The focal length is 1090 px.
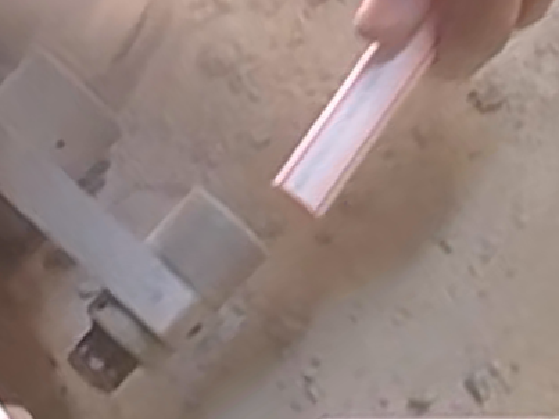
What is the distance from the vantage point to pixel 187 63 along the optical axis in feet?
1.614

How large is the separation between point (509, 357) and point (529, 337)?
0.011 metres

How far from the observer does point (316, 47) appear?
49.2 centimetres

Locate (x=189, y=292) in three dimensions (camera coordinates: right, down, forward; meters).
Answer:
(-0.029, 0.027, 0.354)

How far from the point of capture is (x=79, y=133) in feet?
1.276

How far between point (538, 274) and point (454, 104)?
0.085m

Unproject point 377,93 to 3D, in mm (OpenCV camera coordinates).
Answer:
(33, -39, 370)

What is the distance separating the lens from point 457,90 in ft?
1.555

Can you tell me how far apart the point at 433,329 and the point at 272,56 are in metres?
0.144

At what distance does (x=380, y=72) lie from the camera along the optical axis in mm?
370

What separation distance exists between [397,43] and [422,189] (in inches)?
4.28

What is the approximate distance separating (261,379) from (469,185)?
0.393 ft

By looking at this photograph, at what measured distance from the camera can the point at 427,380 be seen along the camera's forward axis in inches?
16.76

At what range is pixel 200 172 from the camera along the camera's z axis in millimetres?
476

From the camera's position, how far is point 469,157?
463 millimetres

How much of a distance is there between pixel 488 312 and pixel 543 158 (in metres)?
0.072

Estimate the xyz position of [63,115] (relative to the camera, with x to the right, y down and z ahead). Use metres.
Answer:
(-0.074, -0.032, 0.389)

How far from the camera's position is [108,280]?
35.5cm
